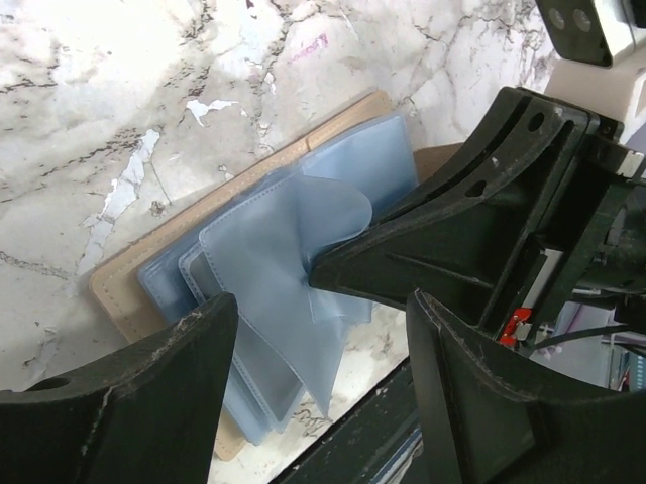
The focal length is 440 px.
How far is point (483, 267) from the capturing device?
0.598ft

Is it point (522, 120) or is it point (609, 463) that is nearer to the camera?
point (609, 463)

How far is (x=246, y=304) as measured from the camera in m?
0.171

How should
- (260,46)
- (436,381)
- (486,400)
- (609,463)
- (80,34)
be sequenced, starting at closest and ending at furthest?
(609,463), (486,400), (436,381), (80,34), (260,46)

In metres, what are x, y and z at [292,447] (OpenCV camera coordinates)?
(-0.015, 0.104, 0.221)

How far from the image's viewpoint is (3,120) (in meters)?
0.121

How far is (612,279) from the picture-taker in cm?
18.6

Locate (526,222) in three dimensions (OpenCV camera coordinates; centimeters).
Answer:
(8.0, -0.8, 16.7)

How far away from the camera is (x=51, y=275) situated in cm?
13.4

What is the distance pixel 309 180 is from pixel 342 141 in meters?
0.027

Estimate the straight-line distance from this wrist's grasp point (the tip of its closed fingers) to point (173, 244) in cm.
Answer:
5.7

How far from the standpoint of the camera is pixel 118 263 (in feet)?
0.483

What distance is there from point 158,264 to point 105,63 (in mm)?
65

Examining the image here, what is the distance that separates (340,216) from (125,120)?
87 mm

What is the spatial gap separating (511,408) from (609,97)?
15.5cm

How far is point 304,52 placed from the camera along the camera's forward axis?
0.187 m

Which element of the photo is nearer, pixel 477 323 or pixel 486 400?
pixel 486 400

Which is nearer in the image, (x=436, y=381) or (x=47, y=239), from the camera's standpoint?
(x=436, y=381)

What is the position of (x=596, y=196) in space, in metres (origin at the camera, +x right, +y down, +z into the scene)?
(0.101, -0.017, 0.156)

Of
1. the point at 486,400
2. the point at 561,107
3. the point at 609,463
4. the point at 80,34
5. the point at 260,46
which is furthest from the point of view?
the point at 260,46

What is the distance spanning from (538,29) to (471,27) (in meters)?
0.114

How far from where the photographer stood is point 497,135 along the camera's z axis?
0.184m

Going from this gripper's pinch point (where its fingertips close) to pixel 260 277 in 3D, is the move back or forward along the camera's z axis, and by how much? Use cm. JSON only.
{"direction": "forward", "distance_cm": 2.6}

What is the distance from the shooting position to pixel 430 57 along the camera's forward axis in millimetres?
251

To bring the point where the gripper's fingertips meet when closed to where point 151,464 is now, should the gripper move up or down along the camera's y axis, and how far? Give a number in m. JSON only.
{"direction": "down", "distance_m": 0.020}

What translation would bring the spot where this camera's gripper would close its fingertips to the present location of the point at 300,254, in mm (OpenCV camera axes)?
(-10, -15, 40)

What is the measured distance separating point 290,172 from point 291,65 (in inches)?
1.76
